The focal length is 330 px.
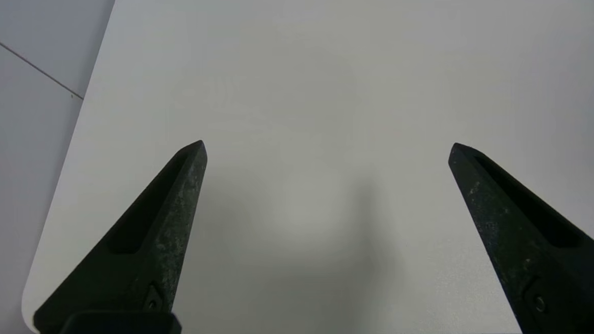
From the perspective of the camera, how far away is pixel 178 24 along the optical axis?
1.019 ft

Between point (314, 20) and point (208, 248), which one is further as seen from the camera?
point (314, 20)

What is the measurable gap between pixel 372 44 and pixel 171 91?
0.17 meters

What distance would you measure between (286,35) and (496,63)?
0.16m

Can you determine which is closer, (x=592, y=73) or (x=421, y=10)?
(x=592, y=73)

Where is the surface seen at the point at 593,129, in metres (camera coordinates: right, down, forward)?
(0.169, -0.021, 0.181)

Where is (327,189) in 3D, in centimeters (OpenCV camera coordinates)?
(2.0, 1.4, 20.8)

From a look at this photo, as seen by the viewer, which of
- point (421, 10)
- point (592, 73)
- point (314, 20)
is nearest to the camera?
point (592, 73)

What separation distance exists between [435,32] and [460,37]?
0.02 meters

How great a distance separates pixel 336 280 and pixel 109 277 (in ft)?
0.45

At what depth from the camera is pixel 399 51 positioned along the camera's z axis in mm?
235

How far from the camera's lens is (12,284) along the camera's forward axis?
0.23 meters

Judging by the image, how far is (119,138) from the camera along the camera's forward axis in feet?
0.89

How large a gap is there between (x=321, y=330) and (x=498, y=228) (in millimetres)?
118

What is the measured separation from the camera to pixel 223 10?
0.30 m

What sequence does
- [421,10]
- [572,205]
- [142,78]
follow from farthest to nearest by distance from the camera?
1. [142,78]
2. [421,10]
3. [572,205]

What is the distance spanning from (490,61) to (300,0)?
0.531 feet

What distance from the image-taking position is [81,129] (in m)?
0.29

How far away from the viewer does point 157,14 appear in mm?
325

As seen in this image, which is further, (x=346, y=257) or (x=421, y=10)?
(x=421, y=10)

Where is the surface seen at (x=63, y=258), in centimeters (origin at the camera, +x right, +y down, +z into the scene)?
(-16.8, 6.6, 23.8)

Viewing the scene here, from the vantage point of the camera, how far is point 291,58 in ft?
0.84

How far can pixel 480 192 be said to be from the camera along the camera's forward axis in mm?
103
